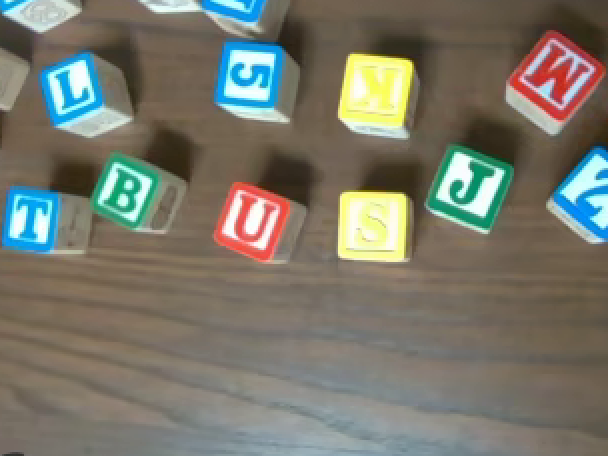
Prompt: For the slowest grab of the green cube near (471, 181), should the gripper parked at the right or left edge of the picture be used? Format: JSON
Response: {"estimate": "left"}

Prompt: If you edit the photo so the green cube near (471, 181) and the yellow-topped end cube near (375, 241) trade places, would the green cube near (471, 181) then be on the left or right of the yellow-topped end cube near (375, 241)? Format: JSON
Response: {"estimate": "left"}

